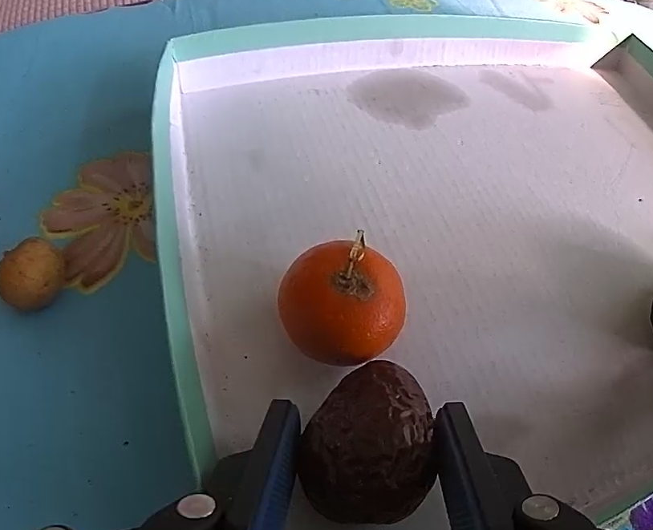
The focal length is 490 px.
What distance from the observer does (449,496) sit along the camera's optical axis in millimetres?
98

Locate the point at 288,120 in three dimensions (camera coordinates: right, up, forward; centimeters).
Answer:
(-1.8, 6.5, 21.7)

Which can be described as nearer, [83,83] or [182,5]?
[83,83]

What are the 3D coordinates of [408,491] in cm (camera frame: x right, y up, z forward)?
(1.8, -5.2, 10.4)

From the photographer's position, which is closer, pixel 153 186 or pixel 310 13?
pixel 153 186

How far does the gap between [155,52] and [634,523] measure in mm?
316

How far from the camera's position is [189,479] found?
0.127 metres

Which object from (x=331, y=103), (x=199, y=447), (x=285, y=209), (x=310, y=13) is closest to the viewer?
(x=199, y=447)

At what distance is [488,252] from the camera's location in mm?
178

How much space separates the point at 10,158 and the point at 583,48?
0.339m

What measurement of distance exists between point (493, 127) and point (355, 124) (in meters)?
0.069

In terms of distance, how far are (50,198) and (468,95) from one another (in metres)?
0.208

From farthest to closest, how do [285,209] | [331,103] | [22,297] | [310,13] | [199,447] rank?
[310,13]
[331,103]
[285,209]
[22,297]
[199,447]

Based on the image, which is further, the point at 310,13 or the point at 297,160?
the point at 310,13

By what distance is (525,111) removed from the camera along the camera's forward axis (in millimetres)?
235

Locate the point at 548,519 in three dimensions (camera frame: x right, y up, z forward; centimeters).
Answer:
(3.6, -4.2, 6.8)

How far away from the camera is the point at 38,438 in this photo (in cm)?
12.9

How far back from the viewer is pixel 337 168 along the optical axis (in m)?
0.199

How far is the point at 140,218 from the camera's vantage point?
0.610 feet

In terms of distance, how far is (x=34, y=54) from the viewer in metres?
0.258

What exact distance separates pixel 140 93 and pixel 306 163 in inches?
4.19

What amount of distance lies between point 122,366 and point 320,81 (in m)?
0.165

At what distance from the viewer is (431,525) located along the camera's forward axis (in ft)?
0.397
